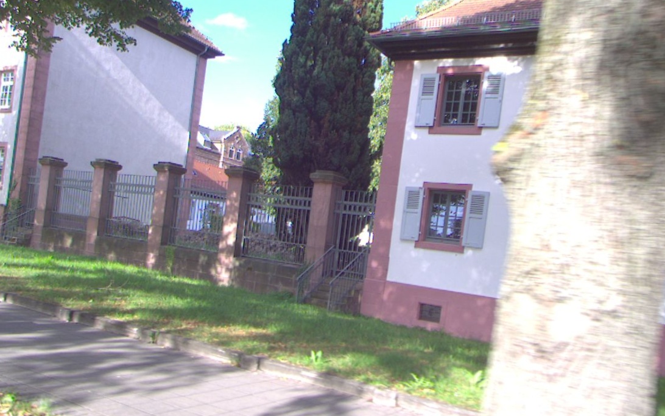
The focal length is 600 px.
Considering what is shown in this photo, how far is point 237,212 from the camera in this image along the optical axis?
19.2 m

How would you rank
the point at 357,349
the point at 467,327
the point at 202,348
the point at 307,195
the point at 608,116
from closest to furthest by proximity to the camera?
1. the point at 608,116
2. the point at 202,348
3. the point at 357,349
4. the point at 467,327
5. the point at 307,195

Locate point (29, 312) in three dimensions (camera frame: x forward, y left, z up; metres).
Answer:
(9.03, 4.56, -1.53)

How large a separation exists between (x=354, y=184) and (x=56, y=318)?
10622 millimetres

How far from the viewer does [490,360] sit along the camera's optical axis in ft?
29.7

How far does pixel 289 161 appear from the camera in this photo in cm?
1816

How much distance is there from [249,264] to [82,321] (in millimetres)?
10003

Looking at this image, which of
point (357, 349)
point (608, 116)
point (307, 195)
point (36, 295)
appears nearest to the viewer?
point (608, 116)

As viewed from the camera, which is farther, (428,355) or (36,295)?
(36,295)

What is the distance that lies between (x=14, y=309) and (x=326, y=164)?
10362mm

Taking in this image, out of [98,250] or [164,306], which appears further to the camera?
[98,250]

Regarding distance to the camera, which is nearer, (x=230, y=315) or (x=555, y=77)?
(x=555, y=77)

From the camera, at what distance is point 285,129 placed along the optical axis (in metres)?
18.5

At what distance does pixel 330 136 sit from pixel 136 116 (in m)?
16.3

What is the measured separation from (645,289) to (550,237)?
31 centimetres

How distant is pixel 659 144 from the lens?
183 cm

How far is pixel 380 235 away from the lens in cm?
1637

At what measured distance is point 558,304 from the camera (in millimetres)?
1775

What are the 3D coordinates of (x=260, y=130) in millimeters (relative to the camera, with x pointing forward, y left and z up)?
(40567, 4785, 4859)

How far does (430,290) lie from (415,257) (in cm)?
96

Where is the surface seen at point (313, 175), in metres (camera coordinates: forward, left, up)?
(17.54, 0.54, 0.87)

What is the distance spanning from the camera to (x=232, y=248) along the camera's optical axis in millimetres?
19074

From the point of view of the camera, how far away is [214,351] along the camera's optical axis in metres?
7.27
